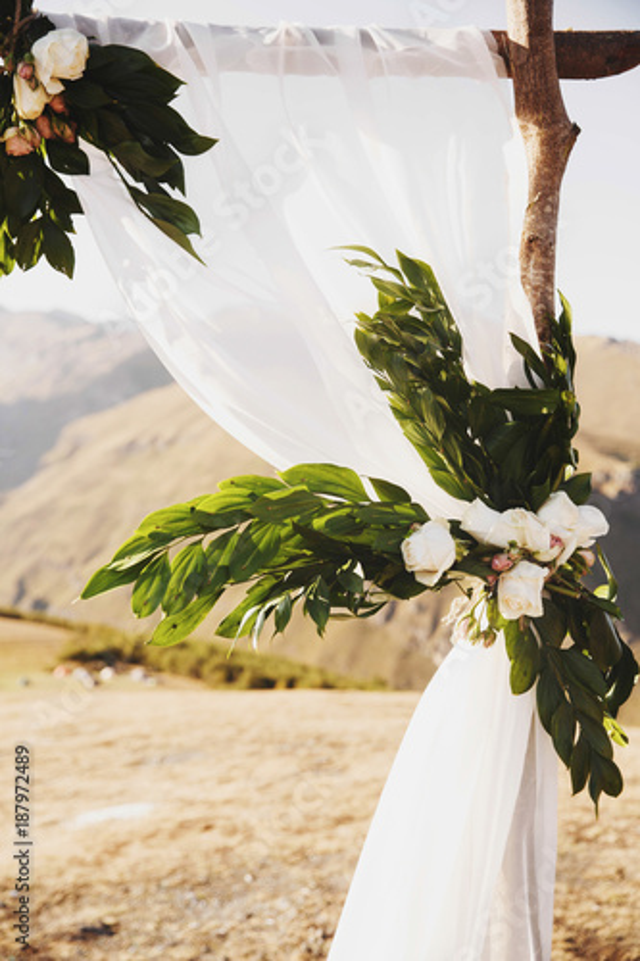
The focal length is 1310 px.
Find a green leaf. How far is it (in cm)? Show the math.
Position in the image: (327, 481)
Edge pixels: (281, 473), (366, 492)
Span in pixels = √((366 − 281)² + (492 − 473)²) = 87 px
Actual span ≈ 9.1 cm
Distance = focal length × actual span ÷ span in pixels = 1310 × 9.1 ÷ 87 = 137.0 cm
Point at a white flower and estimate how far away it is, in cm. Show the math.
Position in the image: (506, 527)
Edge pixels: (462, 517), (548, 537)
Span in pixels = √((548 − 462)² + (537 − 517)²) = 88 px
Actual span ≈ 9.0 cm
Distance = focal length × actual span ÷ span in pixels = 1310 × 9.0 ÷ 88 = 134.0 cm
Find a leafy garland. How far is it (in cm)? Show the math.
Position in the image: (410, 548)
Edge pixels: (152, 514), (606, 564)
Span in pixels = √((606 − 152)² + (564 − 514)²) = 457 px
Actual span ≈ 47.4 cm
Distance = focal length × actual span ÷ span in pixels = 1310 × 47.4 ÷ 457 = 135.9 cm
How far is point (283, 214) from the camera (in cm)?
141.5
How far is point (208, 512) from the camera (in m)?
1.354
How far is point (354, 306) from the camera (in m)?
1.418
